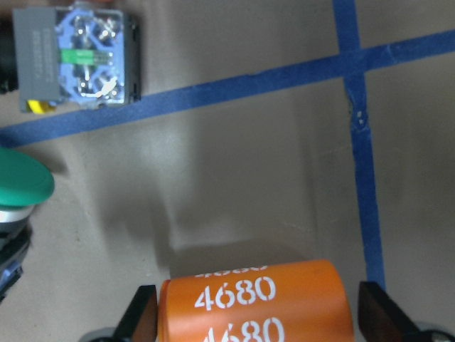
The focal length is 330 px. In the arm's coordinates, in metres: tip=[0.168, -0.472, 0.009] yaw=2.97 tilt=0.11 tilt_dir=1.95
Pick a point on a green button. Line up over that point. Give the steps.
Green button: pixel (25, 179)
Spot straight below the gripper: (255, 290)
Offset right in the image ≈ -0.096 m
Offset up in the image ≈ 0.061 m
Image right, in the arm's axes = (cos(yaw), sin(yaw)) = (cos(2.97), sin(2.97)) = (-0.985, 0.171)
Image up, in the arm's axes = (-sin(yaw), cos(yaw)) = (-0.171, -0.985)
Move = offset right * image right + offset up * image up = -0.096 * (-0.985, 0.171) + 0.061 * (-0.171, -0.985) = (0.084, -0.077) m
Target = tip + move = (0.168, -0.472) + (0.084, -0.077) = (0.252, -0.549) m
Distance to move = sqrt(0.084^2 + (-0.077)^2) = 0.114 m
Lined up already (within 0.02 m)? 0.114 >= 0.02, so no
